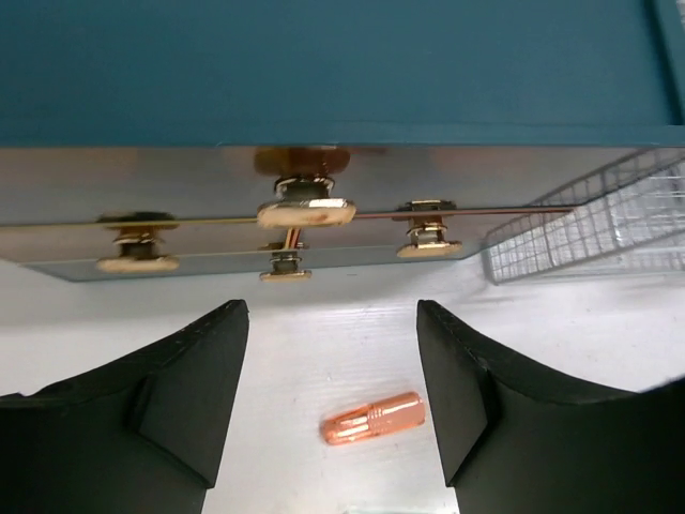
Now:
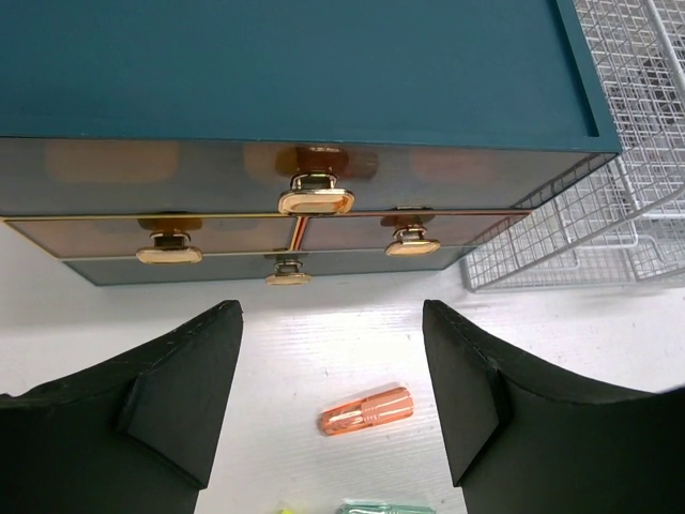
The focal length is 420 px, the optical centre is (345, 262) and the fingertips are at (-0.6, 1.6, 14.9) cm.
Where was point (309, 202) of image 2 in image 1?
[296, 216]
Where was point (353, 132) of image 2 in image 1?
[354, 126]
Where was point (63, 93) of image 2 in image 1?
out of view
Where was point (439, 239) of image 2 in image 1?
[461, 240]
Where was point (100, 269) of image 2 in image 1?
[69, 268]
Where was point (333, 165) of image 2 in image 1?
[329, 161]
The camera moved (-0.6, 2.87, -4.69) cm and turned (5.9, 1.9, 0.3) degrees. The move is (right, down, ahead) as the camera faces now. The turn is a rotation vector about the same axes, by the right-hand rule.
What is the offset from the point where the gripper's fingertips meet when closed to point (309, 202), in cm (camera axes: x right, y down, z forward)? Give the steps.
Same point in image 1: (296, 216)
Lens distortion: small
Without the rotation = (296, 216) rotated by (-5.9, -1.9, -0.3) degrees = (282, 260)
Shift in y = 260 − 202 = 58 px
Pixels from centre = 260 − 262 = -2 px
Depth = (focal length × move down − pixels from centre × move ahead) ÷ shift = (420 × 2.87 − (-2) × (-4.69)) ÷ 58 = (1205.4 − 9.38) ÷ 58 = 1196.02 ÷ 58 = 20.6 cm
Right of the camera = (x − centre x) × depth ÷ focal length = (309 − 345) × 20.6 ÷ 420 = -1.8 cm
Down from the camera = (y − centre y) × depth ÷ focal length = (202 − 262) × 20.6 ÷ 420 = -2.9 cm
Offset = (right, down, depth) − fingertips = (-1.8, -2.9, 20.6) − (-0.6, 1.6, 14.9) = (-1.2, -4.5, 5.7) cm
If I closed now, would that point be between the fingertips? no
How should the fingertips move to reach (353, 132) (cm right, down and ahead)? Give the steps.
Same point in image 1: (354, 126)
Lens distortion: small
Without the rotation = (354, 126) rotated by (-5.9, -1.9, -0.3) degrees = (339, 172)
Shift in y = 172 − 132 = 40 px
Pixels from centre = 172 − 262 = -90 px
Depth = (focal length × move down − pixels from centre × move ahead) ÷ shift = (420 × 2.87 − (-90) × (-4.69)) ÷ 40 = (1205.4 − 422.1) ÷ 40 = 783.3 ÷ 40 = 19.6 cm
Right of the camera = (x − centre x) × depth ÷ focal length = (353 − 345) × 19.6 ÷ 420 = 0.4 cm
Down from the camera = (y − centre y) × depth ÷ focal length = (132 − 262) × 19.6 ÷ 420 = -6.1 cm
Offset = (right, down, depth) − fingertips = (0.4, -6.1, 19.6) − (-0.6, 1.6, 14.9) = (1.0, -7.7, 4.7) cm
If I closed now, would that point be between the fingertips? no
